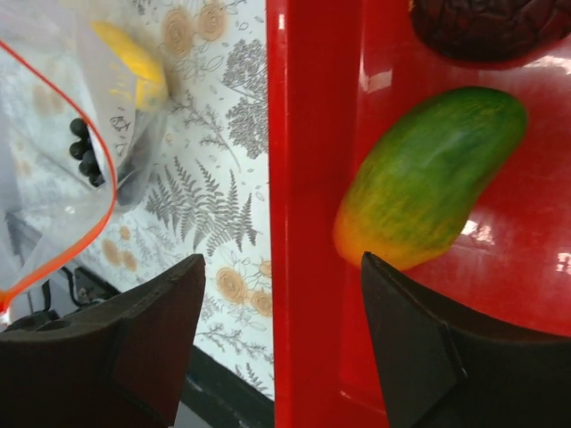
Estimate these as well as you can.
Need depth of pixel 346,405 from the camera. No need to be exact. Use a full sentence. Relative to the camera, pixel 346,405 sits at a depth of 0.30 meters.
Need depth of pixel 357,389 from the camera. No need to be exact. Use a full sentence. Relative to the camera, pixel 357,389 sits at a depth of 0.30 meters.
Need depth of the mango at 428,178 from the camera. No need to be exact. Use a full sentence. Relative to the camera, the mango at 428,178 sits at a depth of 0.17 meters.
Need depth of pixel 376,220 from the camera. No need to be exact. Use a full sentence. Relative to the camera, pixel 376,220 sits at a depth of 0.18 meters.
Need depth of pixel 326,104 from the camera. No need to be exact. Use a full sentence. Relative to the camera, pixel 326,104 sits at a depth of 0.20 meters.
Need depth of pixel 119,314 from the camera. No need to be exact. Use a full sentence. Relative to the camera, pixel 119,314 sits at a depth of 0.08 meters.
